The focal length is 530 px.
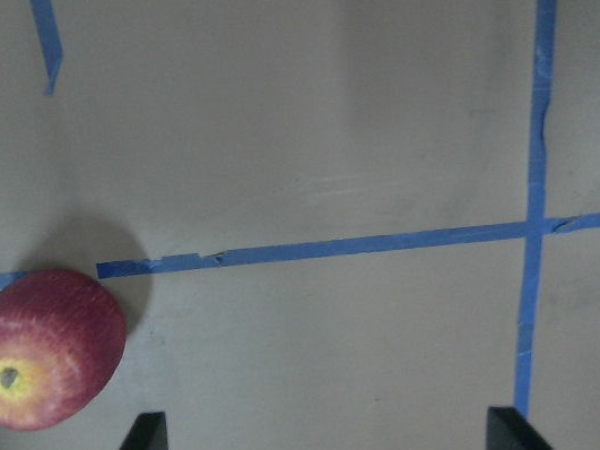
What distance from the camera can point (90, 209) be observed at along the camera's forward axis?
0.935 ft

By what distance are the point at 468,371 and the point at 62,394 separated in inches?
9.29

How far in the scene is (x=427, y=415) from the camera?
0.344m

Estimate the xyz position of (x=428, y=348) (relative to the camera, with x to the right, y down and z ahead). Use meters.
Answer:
(0.079, 0.076, 0.326)

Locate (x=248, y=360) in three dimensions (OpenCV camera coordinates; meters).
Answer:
(-0.032, 0.083, 0.323)

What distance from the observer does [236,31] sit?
10.09 inches

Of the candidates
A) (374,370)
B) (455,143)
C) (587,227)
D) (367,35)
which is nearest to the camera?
(367,35)

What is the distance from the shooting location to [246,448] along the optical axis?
34.7 centimetres

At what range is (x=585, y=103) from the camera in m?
0.277

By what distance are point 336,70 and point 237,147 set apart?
64 mm

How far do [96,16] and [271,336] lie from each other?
0.649ft

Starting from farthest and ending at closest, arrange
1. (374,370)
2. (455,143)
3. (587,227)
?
(374,370) > (587,227) > (455,143)

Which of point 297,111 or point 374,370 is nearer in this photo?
point 297,111

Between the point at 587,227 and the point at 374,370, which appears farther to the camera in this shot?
the point at 374,370

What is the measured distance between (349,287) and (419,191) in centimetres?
6.8

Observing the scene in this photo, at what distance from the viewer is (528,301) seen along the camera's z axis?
1.040 feet

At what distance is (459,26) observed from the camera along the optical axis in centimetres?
26.1

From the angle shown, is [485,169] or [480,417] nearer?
[485,169]

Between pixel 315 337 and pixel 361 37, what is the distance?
17.2cm

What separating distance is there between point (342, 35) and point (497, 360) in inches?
8.54

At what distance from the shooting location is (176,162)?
0.910ft

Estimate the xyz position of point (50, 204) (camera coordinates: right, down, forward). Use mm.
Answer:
(-136, -11, 283)

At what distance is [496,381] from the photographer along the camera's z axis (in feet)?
1.105
